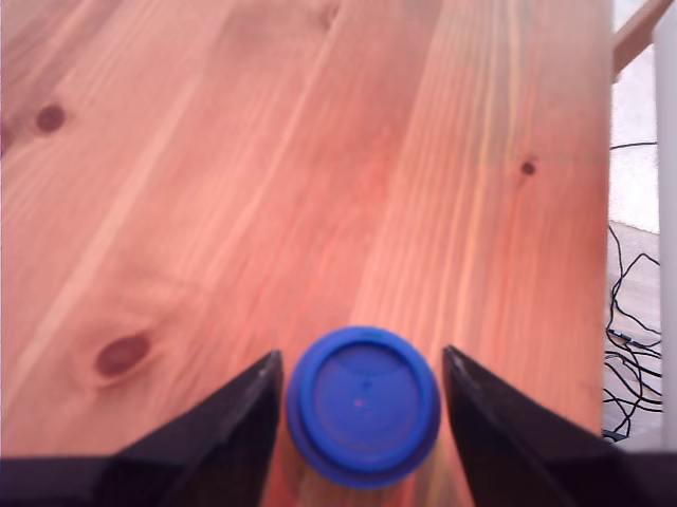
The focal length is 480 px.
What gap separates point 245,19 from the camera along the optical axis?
0.219 meters

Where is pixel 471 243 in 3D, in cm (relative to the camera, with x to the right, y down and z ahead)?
(4.8, -0.5, 17.9)

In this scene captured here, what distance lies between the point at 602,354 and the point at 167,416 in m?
0.143

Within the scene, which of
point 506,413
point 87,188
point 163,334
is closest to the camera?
point 506,413

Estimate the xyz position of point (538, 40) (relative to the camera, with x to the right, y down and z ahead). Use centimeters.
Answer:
(9.5, -10.5, 23.2)

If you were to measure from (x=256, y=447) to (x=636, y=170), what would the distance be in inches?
62.28

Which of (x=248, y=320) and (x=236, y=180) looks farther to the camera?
(x=236, y=180)

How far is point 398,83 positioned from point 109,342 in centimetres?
15.5

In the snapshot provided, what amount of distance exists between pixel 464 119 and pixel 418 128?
2.2 cm

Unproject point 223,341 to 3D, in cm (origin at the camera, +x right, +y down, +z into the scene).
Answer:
(-3.8, 2.7, 15.4)

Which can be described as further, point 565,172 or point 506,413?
point 565,172

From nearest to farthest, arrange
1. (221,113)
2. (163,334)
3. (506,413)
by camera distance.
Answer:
(506,413) < (163,334) < (221,113)

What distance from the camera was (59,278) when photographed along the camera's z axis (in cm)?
15.8

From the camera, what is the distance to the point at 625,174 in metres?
1.383

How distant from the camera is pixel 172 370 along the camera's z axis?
14.9 centimetres

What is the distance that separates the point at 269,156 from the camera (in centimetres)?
18.7

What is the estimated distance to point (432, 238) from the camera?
7.02 inches

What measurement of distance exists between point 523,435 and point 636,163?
5.220 ft

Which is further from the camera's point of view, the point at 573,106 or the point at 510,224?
the point at 573,106

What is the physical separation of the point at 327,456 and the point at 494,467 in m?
0.035

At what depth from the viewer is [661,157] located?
0.712ft

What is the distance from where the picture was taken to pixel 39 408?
0.140 metres

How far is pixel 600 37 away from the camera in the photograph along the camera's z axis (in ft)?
0.780
